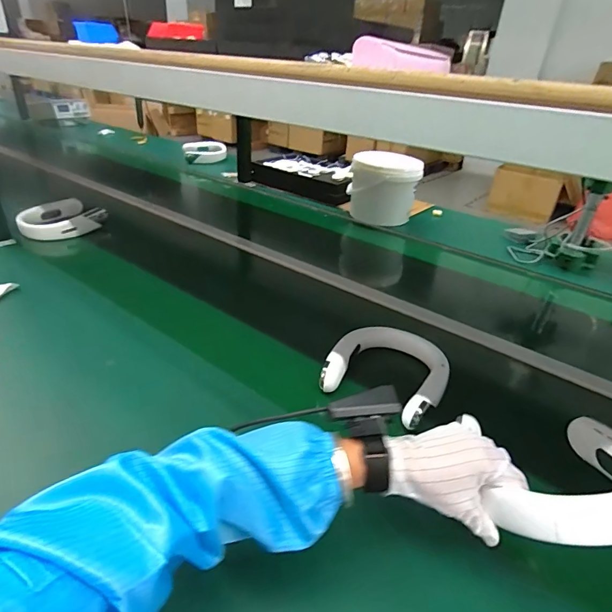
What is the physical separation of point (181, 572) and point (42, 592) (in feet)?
0.76

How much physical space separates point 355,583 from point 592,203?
1.14 metres

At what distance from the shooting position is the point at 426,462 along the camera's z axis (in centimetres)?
38.0

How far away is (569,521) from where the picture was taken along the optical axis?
34.9 cm

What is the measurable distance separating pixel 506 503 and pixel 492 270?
1.00 m

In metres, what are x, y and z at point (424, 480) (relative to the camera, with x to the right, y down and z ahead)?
(0.108, 0.159, 0.375)

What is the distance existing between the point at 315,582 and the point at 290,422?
17.7cm

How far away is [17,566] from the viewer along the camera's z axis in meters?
0.23

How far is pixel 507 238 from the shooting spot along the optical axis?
4.567ft

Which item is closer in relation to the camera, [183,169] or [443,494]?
[443,494]

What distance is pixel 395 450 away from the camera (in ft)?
1.26

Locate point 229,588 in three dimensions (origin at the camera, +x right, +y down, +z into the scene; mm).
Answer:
(-79, 291, 423)

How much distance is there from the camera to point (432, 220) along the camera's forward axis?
5.141ft

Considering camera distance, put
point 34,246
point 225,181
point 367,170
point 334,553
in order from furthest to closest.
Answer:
1. point 225,181
2. point 367,170
3. point 34,246
4. point 334,553

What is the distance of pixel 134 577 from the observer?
260 mm

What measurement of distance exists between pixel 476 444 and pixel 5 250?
3.874ft

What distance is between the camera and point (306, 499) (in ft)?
1.15

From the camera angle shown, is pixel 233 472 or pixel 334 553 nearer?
pixel 233 472

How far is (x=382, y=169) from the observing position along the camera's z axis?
1311 mm

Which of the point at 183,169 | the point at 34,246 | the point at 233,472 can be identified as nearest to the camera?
the point at 233,472

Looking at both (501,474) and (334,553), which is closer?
(501,474)

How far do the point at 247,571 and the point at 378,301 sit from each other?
2.101 feet

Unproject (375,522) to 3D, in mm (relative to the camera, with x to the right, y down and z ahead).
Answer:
(78, 242, 459)
